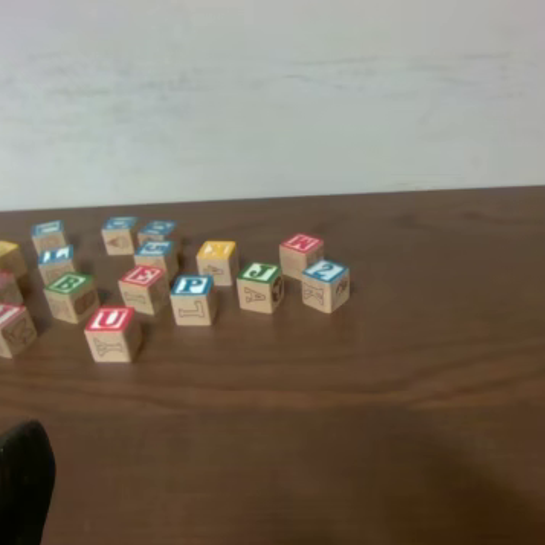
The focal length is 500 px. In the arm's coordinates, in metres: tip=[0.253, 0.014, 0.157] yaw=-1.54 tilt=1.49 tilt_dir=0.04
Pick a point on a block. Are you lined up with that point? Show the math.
Block: at (115, 338)
Spot straight below the gripper: below the image
Error right in the image ≈ -0.136 m
Error up in the image ≈ 0.224 m
Image right, in the arm's axes = (cos(yaw), sin(yaw)) = (cos(-1.54), sin(-1.54)) = (0.031, -1.000)
Image up, in the arm's axes = (-sin(yaw), cos(yaw)) = (1.000, 0.031)
Move = error right × image right + error up × image up = -0.136 × (0.031, -1.000) + 0.224 × (1.000, 0.031) = (0.220, 0.143) m
Target = tip + move = (0.253, 0.014) + (0.220, 0.143) = (0.473, 0.157) m
Length of the move = √(0.220² + 0.143²) = 0.262 m
Lined up (within 0.02 m)? 0.262 ≥ 0.02, so no
